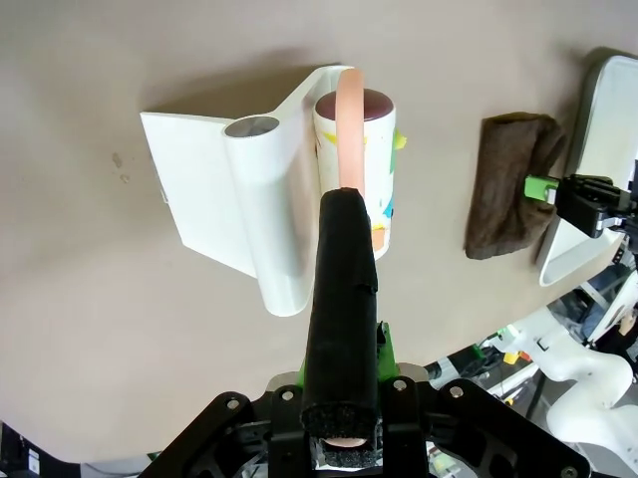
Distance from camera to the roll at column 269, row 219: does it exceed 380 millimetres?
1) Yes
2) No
2
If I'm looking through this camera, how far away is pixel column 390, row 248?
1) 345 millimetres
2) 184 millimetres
1
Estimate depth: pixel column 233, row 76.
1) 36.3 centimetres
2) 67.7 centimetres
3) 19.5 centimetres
3
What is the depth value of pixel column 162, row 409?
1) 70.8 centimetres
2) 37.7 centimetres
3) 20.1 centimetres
2
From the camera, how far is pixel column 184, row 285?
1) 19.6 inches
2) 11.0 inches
2
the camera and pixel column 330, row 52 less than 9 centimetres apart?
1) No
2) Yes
1
